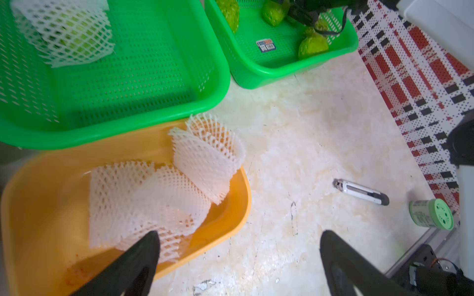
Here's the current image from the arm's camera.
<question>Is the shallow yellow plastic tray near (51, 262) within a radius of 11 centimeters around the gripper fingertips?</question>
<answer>nope</answer>
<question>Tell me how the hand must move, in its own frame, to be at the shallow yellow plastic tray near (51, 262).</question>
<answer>Move 8.0 inches to the left, 3.9 inches down and 1.8 inches forward.</answer>
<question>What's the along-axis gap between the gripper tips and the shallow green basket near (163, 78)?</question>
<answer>10.8 inches.</answer>
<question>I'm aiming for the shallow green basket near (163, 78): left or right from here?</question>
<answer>Easy: left.</answer>
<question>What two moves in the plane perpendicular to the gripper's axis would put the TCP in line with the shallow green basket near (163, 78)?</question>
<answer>Aligning the claw with the shallow green basket near (163, 78) in the gripper's own frame takes 5.7 inches to the left and 2.1 inches up.</answer>
